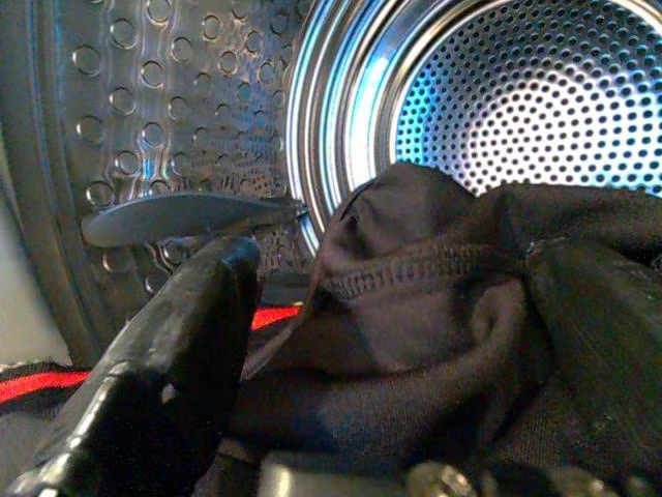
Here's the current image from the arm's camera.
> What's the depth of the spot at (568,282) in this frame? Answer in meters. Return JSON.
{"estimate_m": 0.082}
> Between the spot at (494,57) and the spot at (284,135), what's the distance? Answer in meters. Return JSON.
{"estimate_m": 0.273}
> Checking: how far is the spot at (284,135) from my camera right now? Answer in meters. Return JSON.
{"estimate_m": 0.545}
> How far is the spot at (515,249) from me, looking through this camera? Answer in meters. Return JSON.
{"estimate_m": 0.105}
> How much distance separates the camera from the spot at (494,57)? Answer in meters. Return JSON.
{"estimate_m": 0.500}
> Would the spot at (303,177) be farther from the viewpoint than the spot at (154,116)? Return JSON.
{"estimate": true}
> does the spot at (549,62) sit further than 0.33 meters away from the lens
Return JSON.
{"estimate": true}
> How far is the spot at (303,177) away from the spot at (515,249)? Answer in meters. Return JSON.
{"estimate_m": 0.469}
